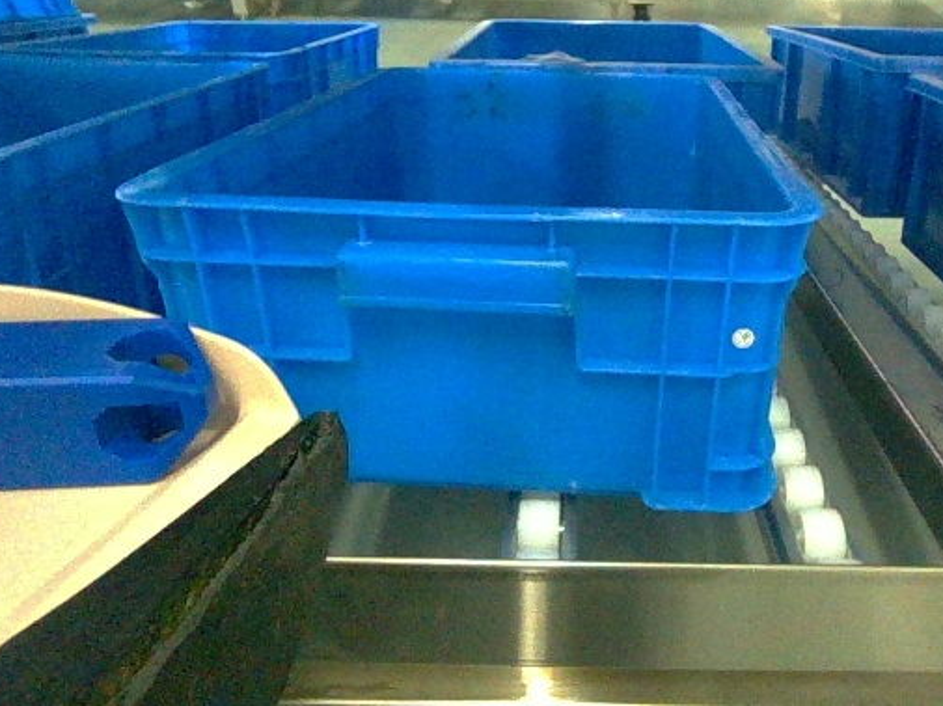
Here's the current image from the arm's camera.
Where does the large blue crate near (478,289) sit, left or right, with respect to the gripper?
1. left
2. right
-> 1
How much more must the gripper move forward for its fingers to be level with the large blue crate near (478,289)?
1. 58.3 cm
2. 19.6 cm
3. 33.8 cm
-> 2
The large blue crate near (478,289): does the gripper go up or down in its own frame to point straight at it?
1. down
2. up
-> 1
